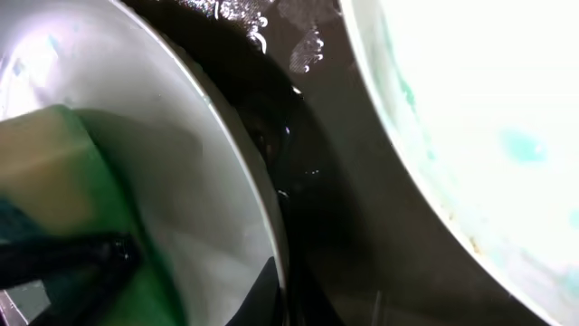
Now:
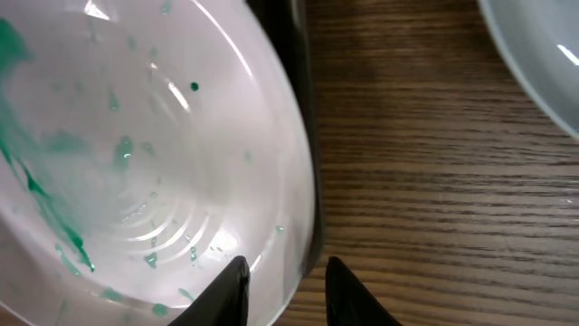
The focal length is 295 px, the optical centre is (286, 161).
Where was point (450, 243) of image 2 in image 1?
out of view
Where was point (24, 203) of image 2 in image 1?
out of view
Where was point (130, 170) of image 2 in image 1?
out of view
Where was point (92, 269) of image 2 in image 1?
out of view
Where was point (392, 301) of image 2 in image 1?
out of view
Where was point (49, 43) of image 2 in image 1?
out of view
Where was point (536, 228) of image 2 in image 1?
out of view
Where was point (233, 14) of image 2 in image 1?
out of view
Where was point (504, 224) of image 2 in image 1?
out of view
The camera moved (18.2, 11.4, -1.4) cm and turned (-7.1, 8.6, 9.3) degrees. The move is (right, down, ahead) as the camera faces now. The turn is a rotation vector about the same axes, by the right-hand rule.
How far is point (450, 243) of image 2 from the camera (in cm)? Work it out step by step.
Same point in image 1: out of view, so can't triangulate
Depth by eye ≈ 11.4 cm
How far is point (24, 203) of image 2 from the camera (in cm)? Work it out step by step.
Same point in image 1: out of view, so can't triangulate
Depth by eye ≈ 15.3 cm
